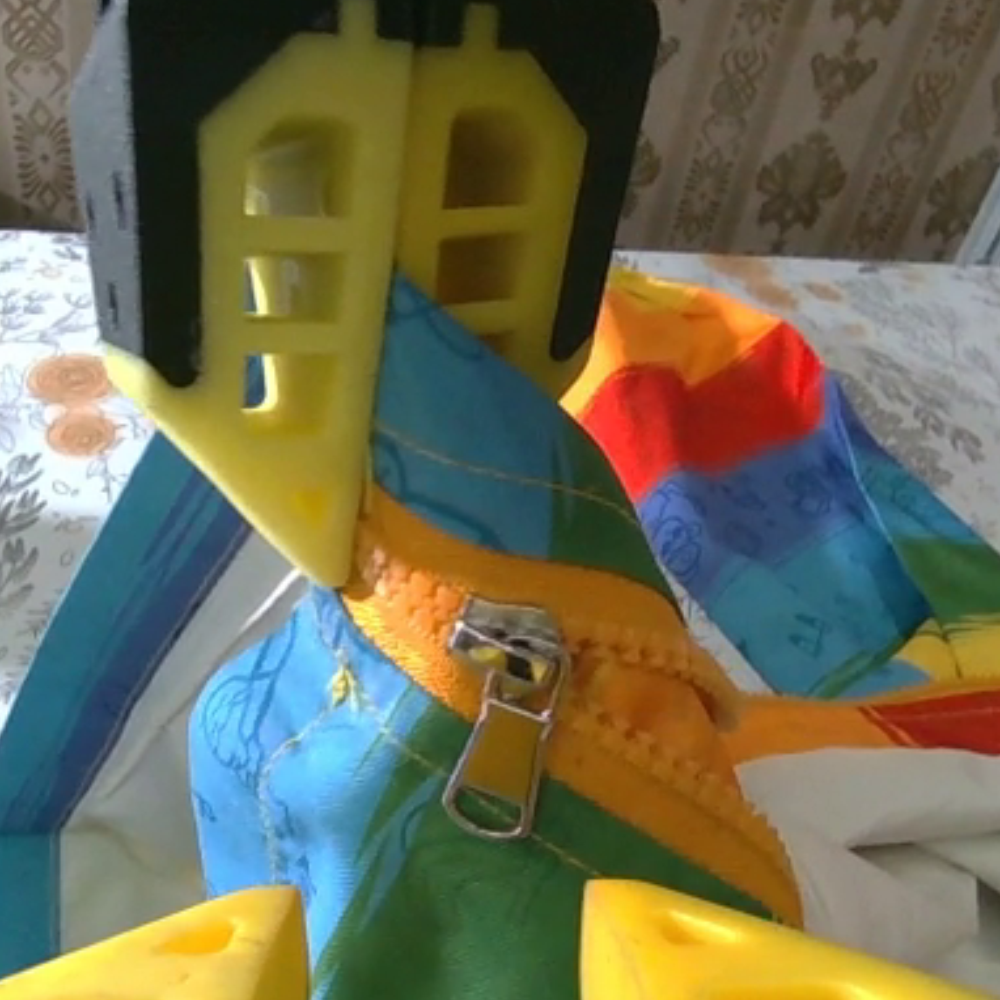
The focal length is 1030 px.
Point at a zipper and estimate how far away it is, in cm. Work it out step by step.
Location: (511, 642)
Endpoints: (502, 839), (510, 606)
Span in pixels = sqrt((510 - 502)**2 + (839 - 606)**2) = 233 px
Physical span ~ 2.5 cm
Depth = focal length * physical span / span in pixels = 1030 * 2.5 / 233 = 11.1 cm
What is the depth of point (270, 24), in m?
0.088
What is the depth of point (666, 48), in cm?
62.5
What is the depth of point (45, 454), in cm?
40.0
